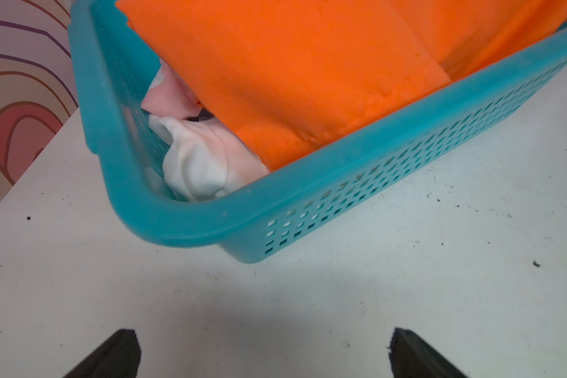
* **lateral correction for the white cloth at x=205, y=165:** left
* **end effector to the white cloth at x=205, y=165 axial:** 0.07 meters
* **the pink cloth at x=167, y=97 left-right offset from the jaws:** 0.07 meters left
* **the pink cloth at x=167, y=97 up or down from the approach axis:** up
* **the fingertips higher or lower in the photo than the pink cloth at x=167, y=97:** lower
